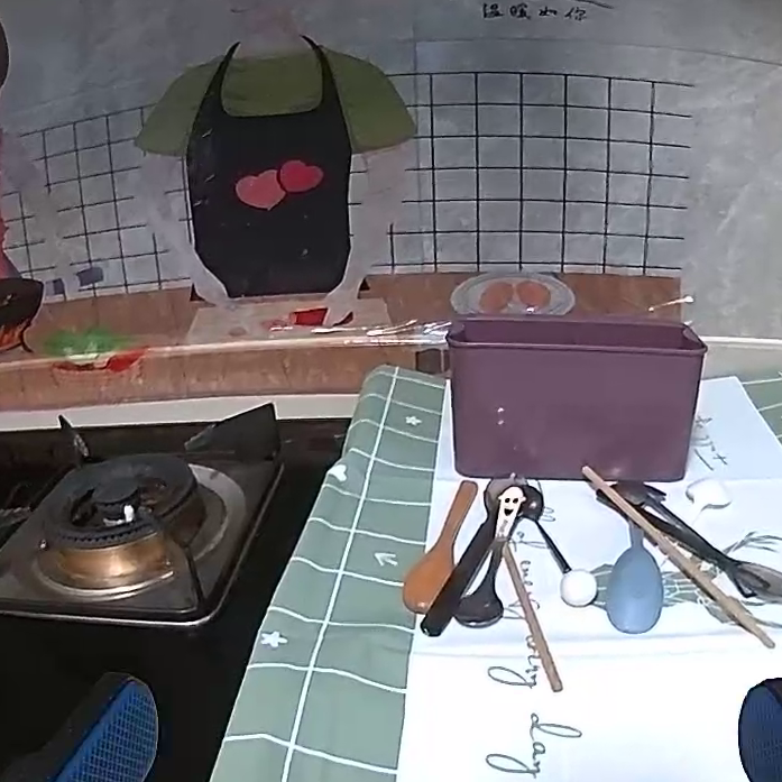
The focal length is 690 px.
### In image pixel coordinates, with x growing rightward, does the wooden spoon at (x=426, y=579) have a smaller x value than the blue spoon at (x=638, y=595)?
Yes.

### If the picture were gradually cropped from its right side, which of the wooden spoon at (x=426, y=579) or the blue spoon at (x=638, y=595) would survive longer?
The wooden spoon.

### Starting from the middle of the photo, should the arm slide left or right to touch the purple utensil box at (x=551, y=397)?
Right.

